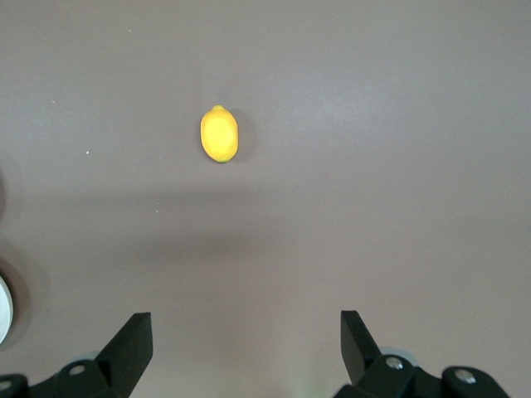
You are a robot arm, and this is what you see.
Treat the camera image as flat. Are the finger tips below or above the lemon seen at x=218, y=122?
below
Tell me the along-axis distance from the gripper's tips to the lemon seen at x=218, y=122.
about 35.5 centimeters
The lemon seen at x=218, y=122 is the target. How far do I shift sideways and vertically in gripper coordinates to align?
6.2 centimeters to the left; 14.1 centimeters up
